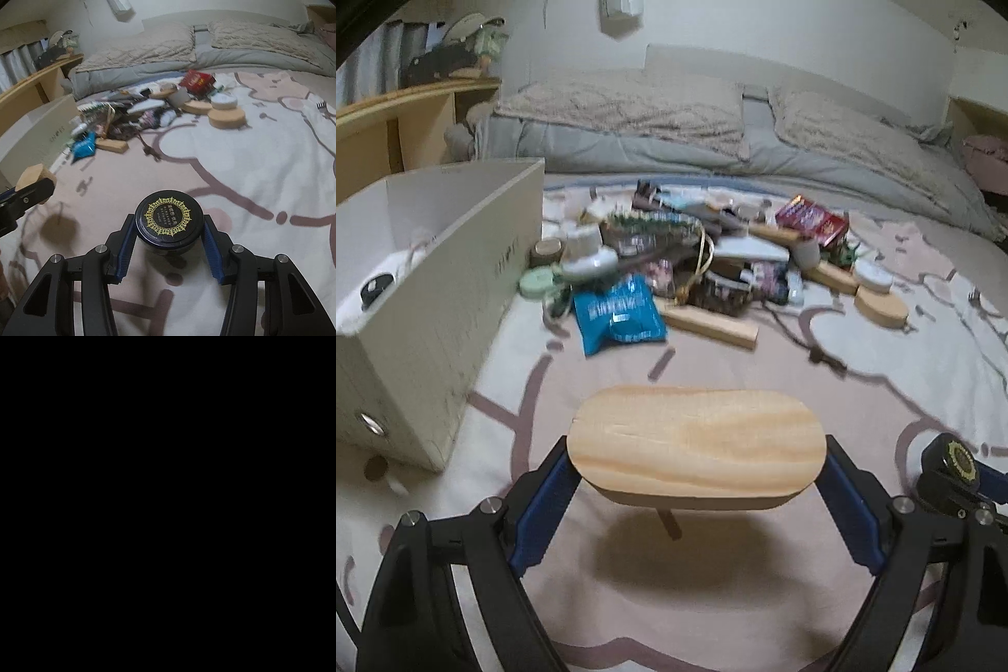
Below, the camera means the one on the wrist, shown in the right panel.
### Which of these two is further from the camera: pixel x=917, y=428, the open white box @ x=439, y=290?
pixel x=917, y=428

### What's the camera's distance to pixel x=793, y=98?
approximately 76.5 cm

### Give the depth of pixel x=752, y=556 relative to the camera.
approximately 12.5 cm

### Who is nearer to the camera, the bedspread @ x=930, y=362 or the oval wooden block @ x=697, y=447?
the oval wooden block

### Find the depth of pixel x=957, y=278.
approximately 38.7 cm

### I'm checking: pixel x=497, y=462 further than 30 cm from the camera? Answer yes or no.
no

